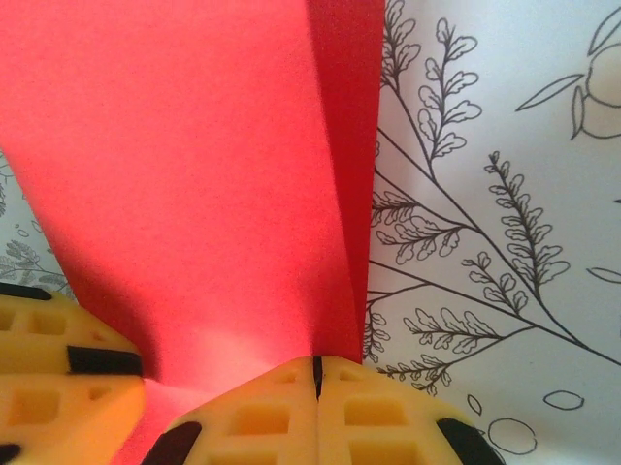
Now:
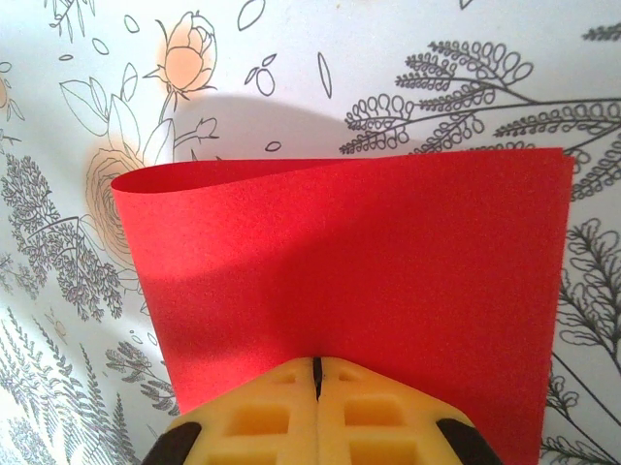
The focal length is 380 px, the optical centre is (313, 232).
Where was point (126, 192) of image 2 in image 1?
out of view
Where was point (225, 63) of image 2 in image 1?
out of view
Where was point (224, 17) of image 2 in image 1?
out of view
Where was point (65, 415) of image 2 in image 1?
out of view
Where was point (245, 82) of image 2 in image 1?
out of view
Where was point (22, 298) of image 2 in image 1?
out of view
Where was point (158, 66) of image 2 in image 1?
out of view
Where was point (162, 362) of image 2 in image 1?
[49, 251]
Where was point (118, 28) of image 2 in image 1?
out of view
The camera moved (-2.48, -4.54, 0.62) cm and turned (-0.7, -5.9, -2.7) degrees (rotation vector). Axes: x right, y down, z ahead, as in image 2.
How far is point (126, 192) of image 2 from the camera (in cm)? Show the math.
Same point in image 1: out of view, so can't triangulate
Estimated depth ≈ 9.6 cm
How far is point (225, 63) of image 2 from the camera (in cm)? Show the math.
Same point in image 1: out of view, so can't triangulate
Estimated depth ≈ 8.5 cm
